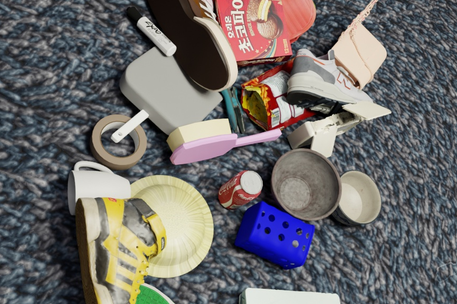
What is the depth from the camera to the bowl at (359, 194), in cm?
100.8
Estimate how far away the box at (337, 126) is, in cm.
96.7
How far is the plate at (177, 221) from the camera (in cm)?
84.0
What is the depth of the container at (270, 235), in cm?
89.5
